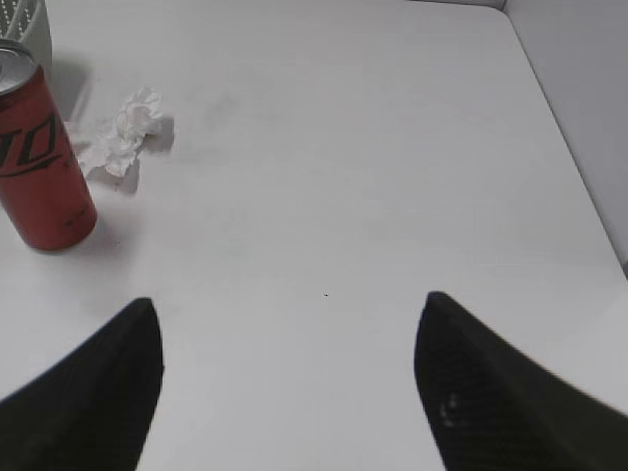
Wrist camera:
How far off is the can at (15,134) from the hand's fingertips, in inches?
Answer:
Approximately 9.7 inches
